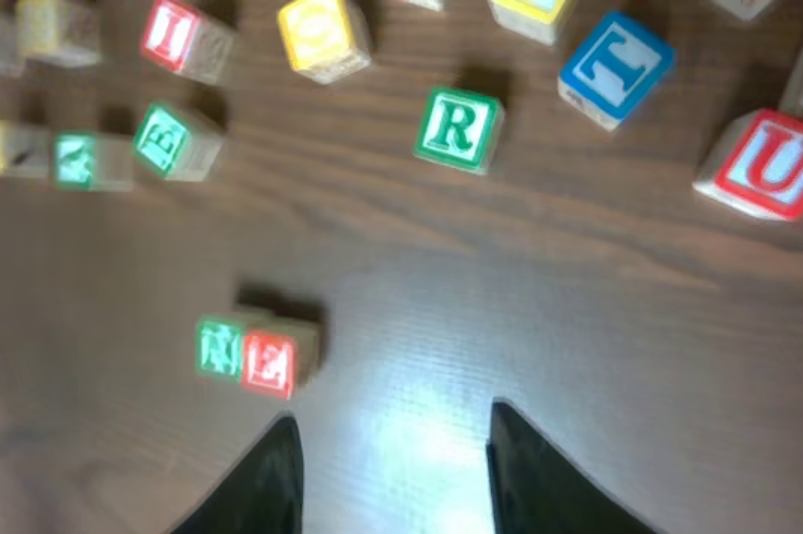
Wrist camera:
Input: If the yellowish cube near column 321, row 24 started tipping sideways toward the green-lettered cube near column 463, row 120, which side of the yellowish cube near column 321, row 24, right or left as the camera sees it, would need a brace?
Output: right
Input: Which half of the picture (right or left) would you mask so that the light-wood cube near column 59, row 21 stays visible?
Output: right
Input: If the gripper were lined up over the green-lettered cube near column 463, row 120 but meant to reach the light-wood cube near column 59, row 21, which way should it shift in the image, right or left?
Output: left
